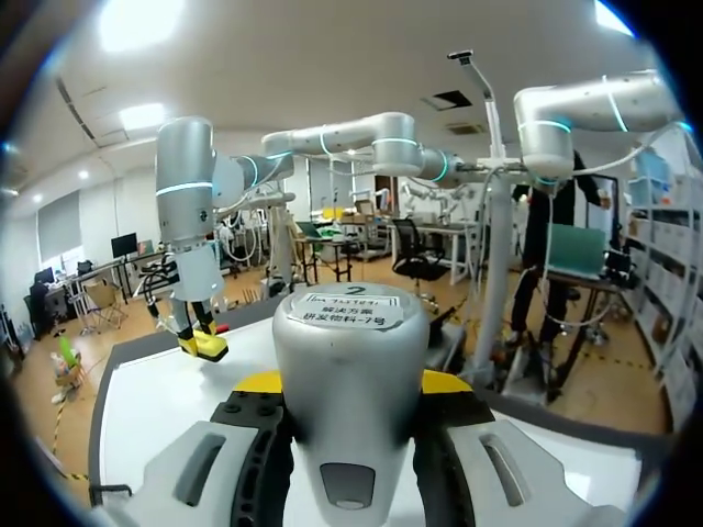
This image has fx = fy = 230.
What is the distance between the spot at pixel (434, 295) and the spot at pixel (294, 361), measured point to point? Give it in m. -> 2.69 metres
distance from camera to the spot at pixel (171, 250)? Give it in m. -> 0.28 metres
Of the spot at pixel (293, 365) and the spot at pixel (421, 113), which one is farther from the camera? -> the spot at pixel (421, 113)
